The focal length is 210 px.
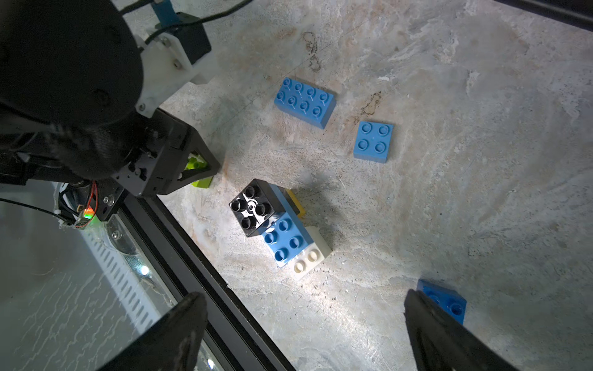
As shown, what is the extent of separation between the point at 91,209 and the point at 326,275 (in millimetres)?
362

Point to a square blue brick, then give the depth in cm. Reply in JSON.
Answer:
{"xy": [372, 141], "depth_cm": 20.0}

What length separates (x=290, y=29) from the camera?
258 mm

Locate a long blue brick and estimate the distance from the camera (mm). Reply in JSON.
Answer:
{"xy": [286, 239], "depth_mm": 173}

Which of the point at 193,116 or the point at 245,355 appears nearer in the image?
the point at 245,355

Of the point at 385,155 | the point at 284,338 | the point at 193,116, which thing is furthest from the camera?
the point at 193,116

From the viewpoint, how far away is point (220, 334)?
241 millimetres

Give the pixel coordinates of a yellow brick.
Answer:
(301,211)

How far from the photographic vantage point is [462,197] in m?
0.190

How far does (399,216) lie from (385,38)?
0.177 meters

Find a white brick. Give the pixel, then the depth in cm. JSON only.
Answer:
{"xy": [312, 257], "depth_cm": 19.7}

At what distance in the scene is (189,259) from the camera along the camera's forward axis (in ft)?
0.885

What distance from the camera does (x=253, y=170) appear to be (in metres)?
0.252

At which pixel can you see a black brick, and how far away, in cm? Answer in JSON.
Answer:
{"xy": [251, 207], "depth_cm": 17.0}

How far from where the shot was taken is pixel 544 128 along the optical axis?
17.9cm

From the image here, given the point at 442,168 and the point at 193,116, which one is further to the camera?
the point at 193,116

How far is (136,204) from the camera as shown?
0.303 metres

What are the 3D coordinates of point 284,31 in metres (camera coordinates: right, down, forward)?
(-0.021, -0.177, 0.260)

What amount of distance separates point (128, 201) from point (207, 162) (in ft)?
0.542

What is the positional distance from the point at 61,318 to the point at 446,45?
0.611 metres

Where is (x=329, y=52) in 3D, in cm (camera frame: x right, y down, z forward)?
(3.2, -14.1, 24.1)

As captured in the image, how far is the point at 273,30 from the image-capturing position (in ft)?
0.868
